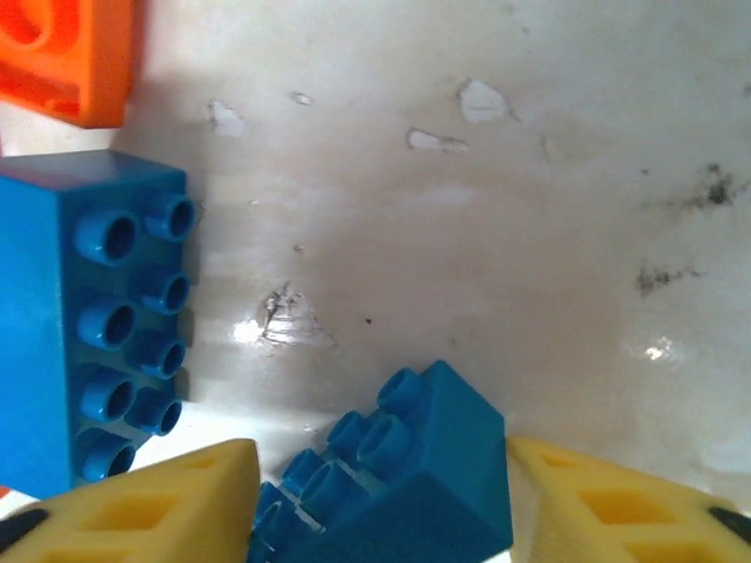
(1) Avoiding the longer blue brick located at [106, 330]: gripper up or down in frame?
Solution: Down
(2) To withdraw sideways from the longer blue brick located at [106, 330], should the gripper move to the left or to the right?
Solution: Right
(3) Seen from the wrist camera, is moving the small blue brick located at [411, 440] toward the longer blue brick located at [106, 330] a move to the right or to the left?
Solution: Left
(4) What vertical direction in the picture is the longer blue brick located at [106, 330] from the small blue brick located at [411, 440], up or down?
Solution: Up
